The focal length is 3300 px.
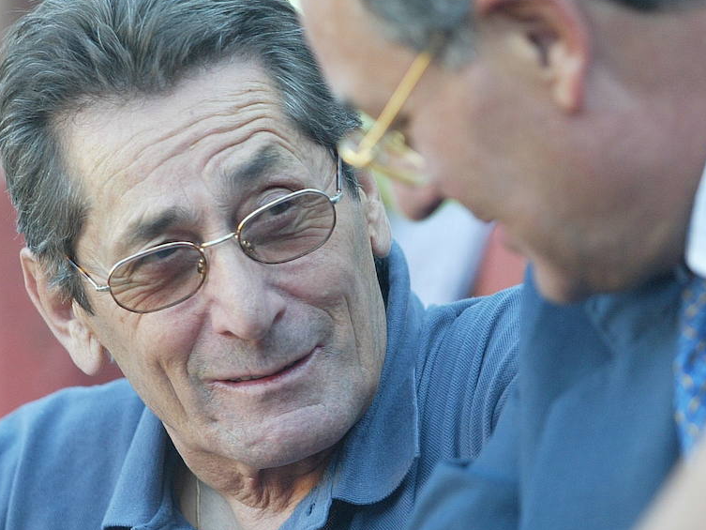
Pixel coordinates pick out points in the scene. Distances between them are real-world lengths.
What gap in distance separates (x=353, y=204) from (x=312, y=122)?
0.15 m

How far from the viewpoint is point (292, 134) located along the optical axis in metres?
5.10

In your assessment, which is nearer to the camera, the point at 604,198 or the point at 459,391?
the point at 604,198

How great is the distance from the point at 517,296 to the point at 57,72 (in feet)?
2.67

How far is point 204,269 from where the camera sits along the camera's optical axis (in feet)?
16.2

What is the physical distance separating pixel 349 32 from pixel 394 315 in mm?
1893

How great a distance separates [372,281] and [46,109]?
1.89ft

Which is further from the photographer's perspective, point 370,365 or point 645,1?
point 370,365

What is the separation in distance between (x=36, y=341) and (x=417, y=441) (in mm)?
3668

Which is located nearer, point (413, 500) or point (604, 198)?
point (604, 198)

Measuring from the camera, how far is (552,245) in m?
3.32

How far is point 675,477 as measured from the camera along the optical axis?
9.94ft

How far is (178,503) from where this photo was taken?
5277 millimetres

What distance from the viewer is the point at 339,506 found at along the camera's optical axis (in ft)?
15.8

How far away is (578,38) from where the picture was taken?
3.10 metres

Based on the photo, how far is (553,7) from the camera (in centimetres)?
309

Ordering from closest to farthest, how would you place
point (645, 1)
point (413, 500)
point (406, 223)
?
point (645, 1) < point (413, 500) < point (406, 223)

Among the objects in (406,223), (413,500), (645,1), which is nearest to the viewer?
(645,1)

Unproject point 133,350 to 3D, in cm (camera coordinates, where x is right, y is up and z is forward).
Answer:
(-34, -13, 506)

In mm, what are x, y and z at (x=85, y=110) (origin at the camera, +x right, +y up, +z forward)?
(-409, 237, 5043)

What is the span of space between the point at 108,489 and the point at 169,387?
0.42 m

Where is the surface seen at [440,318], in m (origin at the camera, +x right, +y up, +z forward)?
(0.14, -0.09, 5.36)

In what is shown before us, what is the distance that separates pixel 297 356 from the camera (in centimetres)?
488
